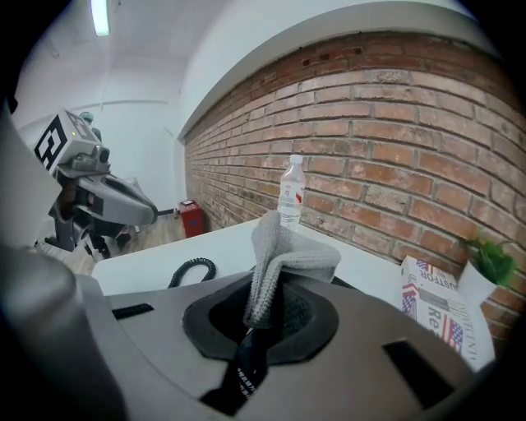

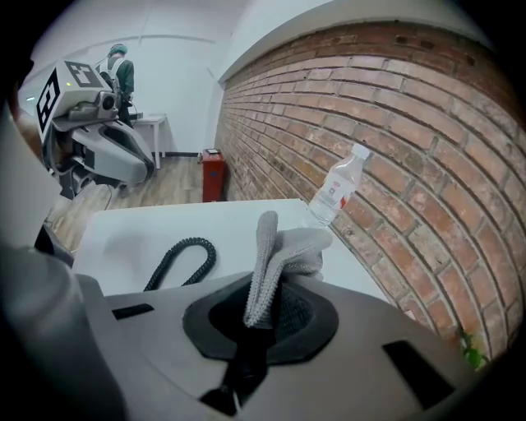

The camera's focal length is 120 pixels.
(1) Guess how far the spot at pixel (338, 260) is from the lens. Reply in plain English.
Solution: Looks like 265 millimeters.
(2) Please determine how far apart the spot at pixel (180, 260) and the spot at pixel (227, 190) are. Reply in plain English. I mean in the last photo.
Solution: Roughly 1201 millimeters in a straight line.
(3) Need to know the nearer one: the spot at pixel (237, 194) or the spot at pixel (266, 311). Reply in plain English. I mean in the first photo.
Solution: The spot at pixel (266, 311) is closer.
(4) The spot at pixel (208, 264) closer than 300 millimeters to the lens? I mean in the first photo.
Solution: Yes
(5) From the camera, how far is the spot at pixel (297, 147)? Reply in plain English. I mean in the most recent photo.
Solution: Approximately 448 millimeters.
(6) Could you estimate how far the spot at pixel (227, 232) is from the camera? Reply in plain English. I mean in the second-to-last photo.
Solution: Looks like 359 millimeters.
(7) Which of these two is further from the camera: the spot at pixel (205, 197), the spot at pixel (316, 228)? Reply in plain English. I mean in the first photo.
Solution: The spot at pixel (205, 197) lies farther out.
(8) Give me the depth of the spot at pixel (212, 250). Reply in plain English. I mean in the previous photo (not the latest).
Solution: Depth: 274 millimeters.
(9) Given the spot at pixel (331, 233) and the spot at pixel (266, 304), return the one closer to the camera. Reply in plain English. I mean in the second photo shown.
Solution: the spot at pixel (266, 304)
